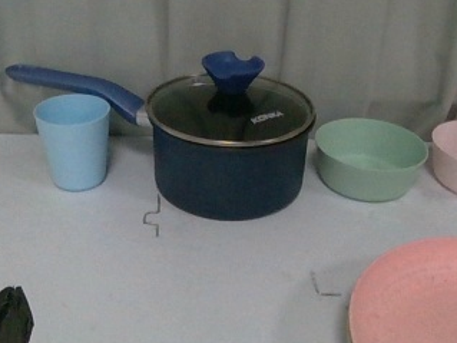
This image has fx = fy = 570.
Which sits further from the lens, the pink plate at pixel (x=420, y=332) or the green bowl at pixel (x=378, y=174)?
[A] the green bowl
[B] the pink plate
A
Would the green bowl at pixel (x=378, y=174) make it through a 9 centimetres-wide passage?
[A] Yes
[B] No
B
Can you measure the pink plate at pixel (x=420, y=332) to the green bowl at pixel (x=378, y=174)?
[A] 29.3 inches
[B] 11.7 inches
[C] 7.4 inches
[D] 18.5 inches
C
